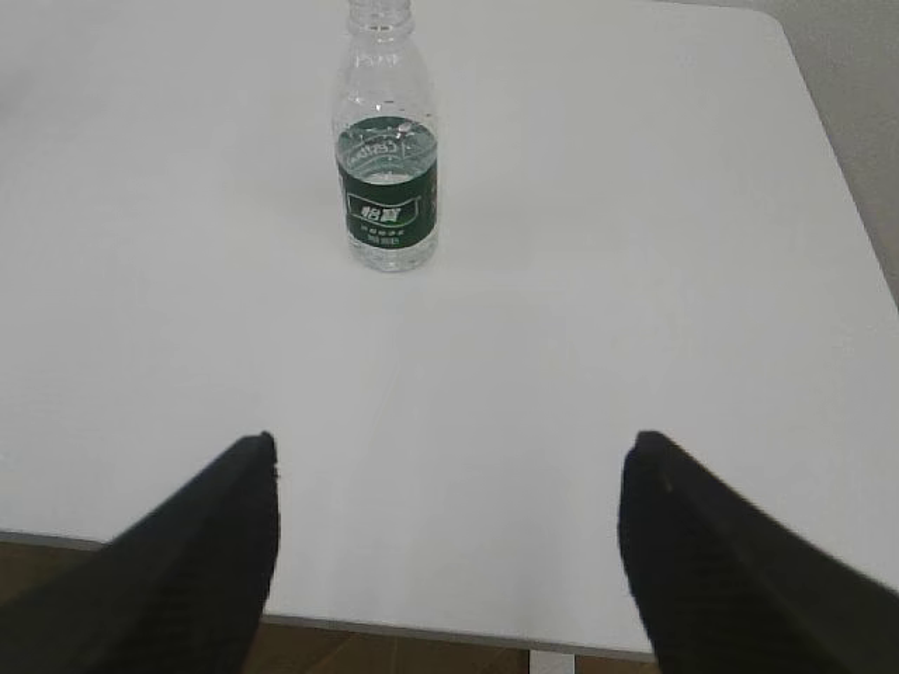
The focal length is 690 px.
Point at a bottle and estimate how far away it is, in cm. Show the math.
Location: (385, 115)
Endpoints: (335, 136), (436, 134)
Size in pixels = √((436 − 335)² + (136 − 134)²) = 101 px
Real size ≈ 5.7 cm
Depth = focal length × real size / size in pixels = 690 × 5.7 / 101 = 38.9 cm
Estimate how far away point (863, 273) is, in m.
0.47
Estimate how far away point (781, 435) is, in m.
0.39
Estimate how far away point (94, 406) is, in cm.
38.2
